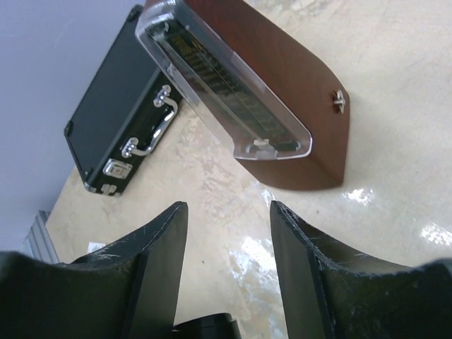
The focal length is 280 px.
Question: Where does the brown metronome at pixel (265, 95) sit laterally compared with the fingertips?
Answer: 0.024 metres right.

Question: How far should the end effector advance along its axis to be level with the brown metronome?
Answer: About 0.073 metres.

